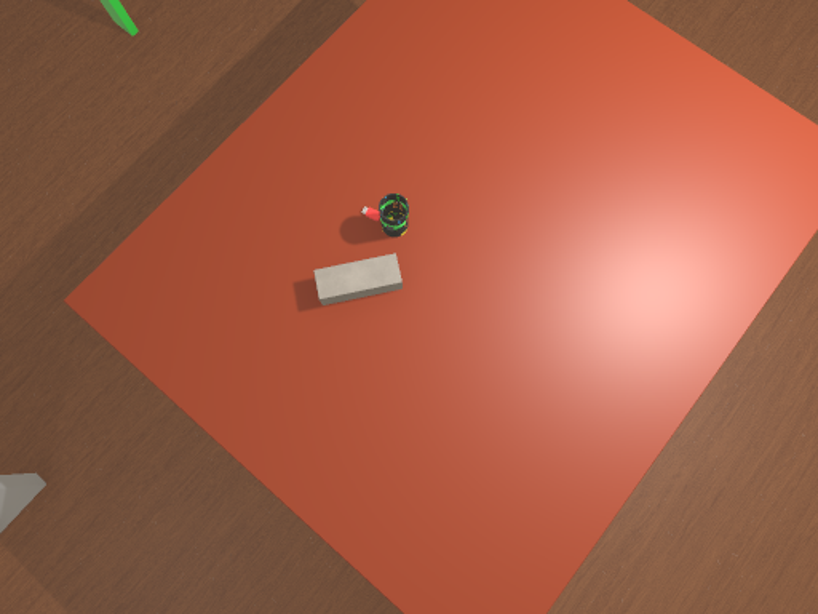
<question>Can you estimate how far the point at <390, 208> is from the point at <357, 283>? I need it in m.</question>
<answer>0.181 m</answer>
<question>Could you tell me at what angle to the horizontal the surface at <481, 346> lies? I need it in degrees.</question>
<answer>0°</answer>
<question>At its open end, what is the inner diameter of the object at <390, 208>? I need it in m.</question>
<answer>0.054 m</answer>
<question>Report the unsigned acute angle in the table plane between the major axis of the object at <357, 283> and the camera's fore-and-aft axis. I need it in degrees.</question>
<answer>78°</answer>
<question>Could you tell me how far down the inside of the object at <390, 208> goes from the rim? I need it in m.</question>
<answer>0.084 m</answer>
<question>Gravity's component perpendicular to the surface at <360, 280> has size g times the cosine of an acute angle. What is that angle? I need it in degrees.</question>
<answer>1°</answer>
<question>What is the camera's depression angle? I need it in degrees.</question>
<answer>76°</answer>
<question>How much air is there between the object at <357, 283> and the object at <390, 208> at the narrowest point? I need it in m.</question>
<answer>0.051 m</answer>
